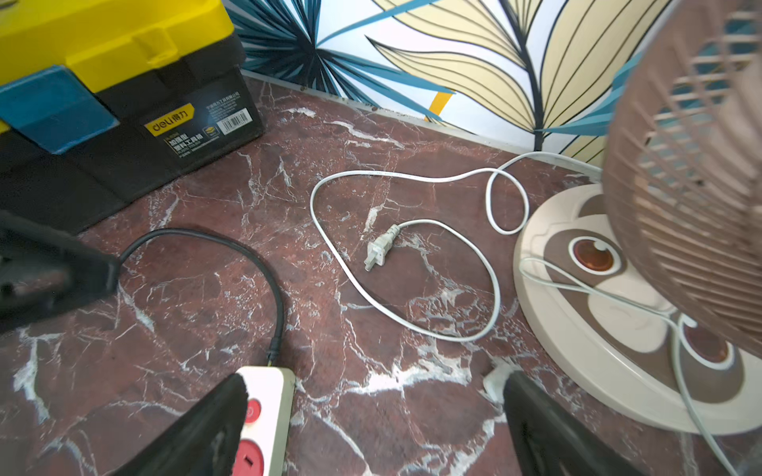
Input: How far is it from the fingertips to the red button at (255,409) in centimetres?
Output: Close to 18 cm.
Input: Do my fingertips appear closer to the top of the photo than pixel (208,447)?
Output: Yes.
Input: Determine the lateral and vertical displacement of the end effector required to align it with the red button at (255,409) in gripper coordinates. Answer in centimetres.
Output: Move 10 cm left and 13 cm down.
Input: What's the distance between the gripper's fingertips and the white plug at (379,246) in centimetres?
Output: Looks like 19 cm.
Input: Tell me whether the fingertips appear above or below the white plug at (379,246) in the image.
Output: In the image, the fingertips are below the white plug at (379,246).
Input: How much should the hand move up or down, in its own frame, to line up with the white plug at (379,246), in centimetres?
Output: Shift 5 cm down.
